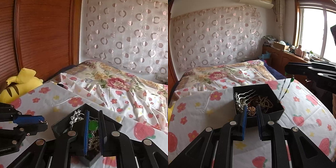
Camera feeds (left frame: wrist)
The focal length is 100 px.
depth check: the box at <59, 126> vs the wooden wardrobe at <19, 33>, which is farther
Tell me briefly.
Farther: the wooden wardrobe

Quick one: how much further out is point <75, 89> than point <121, 129> (cm)? Tell me briefly.
About 54 cm.

Between point <36, 95> and point <124, 20>, which is further from where the shot was taken? Tell me briefly.
Looks like point <124, 20>.

the camera and point <121, 18> less than 300 cm apart?
Yes.

Estimate the distance that separates point <121, 129> and the wooden wardrobe at <19, 33>. (Unit: cm) Tell me briefly.
Close to 92 cm.

